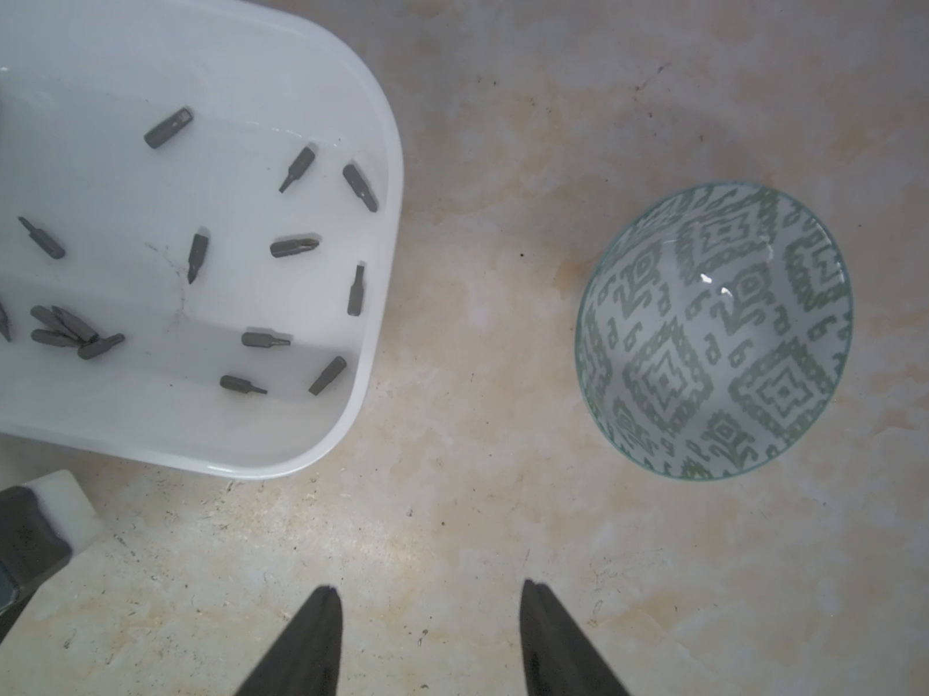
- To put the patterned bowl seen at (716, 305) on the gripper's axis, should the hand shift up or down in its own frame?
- Shift up.
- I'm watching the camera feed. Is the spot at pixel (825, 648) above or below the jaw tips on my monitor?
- In the picture, the spot at pixel (825, 648) is below the jaw tips.
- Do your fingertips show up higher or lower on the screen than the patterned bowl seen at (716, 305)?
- In the picture, the fingertips appear lower than the patterned bowl seen at (716, 305).
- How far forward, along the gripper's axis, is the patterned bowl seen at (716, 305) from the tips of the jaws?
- 13.6 cm from the fingertips.
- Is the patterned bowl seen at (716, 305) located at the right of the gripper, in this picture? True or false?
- true
